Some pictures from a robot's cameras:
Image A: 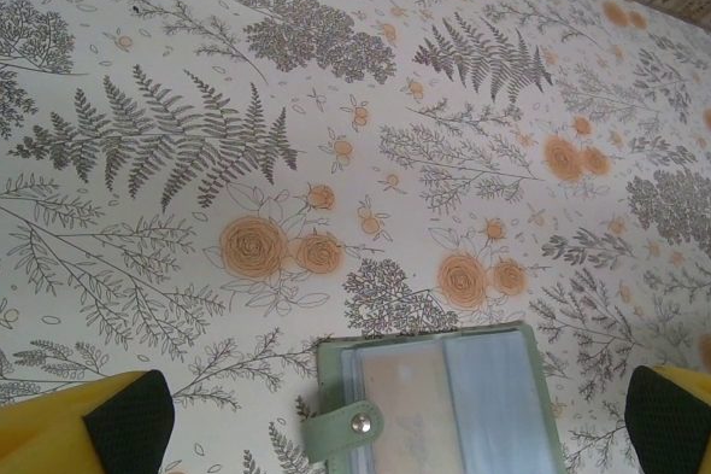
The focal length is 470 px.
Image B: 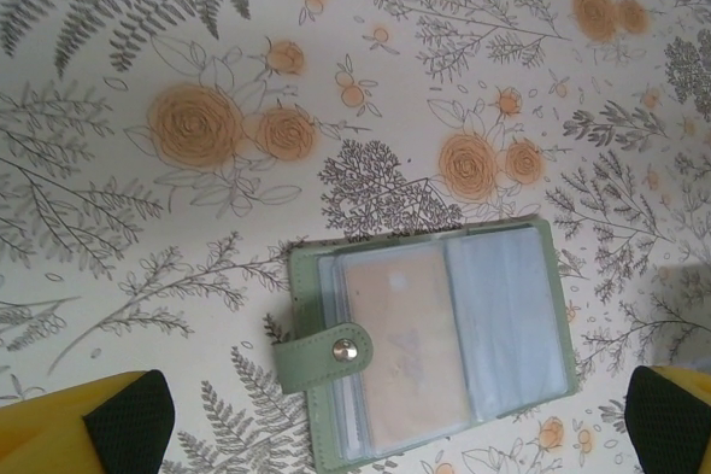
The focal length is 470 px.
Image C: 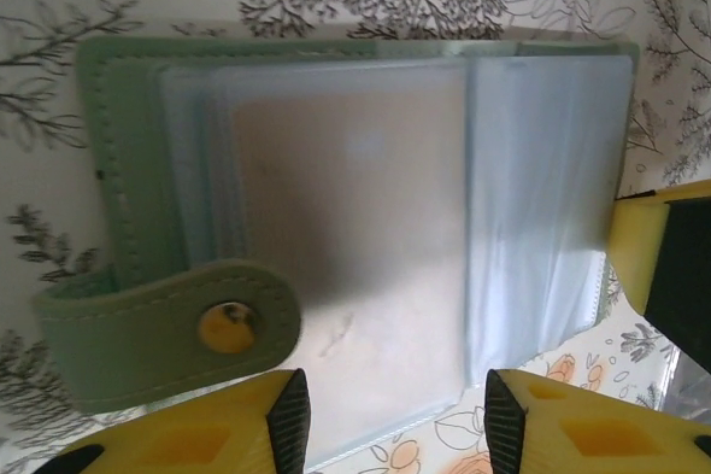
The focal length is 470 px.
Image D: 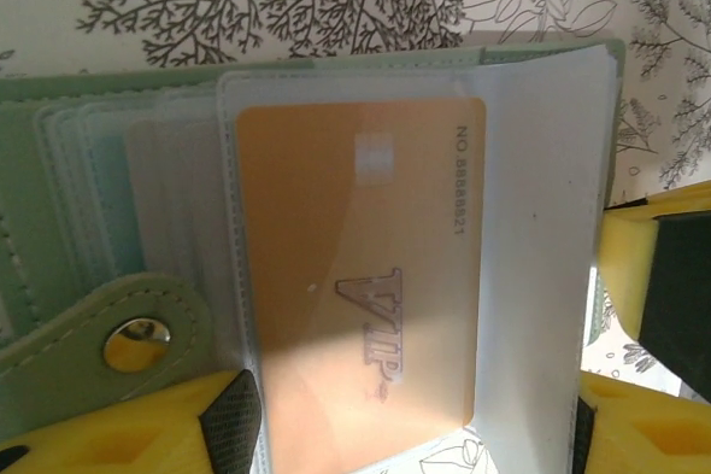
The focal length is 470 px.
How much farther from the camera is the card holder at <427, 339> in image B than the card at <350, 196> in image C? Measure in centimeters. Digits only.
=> 13.2
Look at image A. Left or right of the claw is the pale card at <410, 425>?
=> right
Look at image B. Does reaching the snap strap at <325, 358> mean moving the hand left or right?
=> left
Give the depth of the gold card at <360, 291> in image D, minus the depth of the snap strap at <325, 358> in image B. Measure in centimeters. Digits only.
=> -9.2
